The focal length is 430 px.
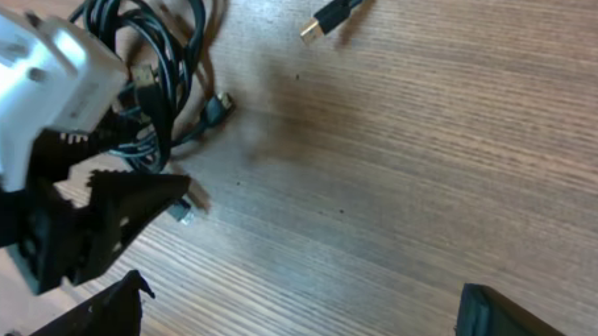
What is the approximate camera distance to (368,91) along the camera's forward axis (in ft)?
0.831

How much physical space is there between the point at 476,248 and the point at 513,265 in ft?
0.068

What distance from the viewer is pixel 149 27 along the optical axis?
11.64 inches

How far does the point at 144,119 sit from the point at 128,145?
0.027 meters

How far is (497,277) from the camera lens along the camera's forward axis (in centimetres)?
24.2

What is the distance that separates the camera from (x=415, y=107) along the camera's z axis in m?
0.242

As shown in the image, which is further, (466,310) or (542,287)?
(542,287)

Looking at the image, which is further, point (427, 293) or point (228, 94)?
point (228, 94)

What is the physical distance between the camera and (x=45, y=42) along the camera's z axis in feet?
0.582

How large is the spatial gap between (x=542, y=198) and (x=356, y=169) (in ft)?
0.340

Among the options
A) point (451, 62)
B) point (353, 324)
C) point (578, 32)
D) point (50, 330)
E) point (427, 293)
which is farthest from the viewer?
point (353, 324)

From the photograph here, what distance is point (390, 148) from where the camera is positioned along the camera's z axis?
25.5 centimetres

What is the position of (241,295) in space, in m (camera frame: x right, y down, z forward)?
(-0.044, 0.099, 0.337)

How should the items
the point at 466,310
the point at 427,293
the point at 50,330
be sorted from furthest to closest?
the point at 427,293, the point at 466,310, the point at 50,330

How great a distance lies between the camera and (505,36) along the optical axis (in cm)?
21.3

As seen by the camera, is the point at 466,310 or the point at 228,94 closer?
the point at 466,310

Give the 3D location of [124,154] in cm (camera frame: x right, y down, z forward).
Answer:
(-13.2, -1.0, 32.5)

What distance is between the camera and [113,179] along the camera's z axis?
0.742 feet

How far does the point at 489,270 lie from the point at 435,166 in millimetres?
66

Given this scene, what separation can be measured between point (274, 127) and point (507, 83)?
0.145 metres

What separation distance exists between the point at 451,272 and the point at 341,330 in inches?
3.58

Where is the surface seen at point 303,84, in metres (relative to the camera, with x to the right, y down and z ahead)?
(0.003, -0.053, 0.273)

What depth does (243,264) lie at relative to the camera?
0.329 meters
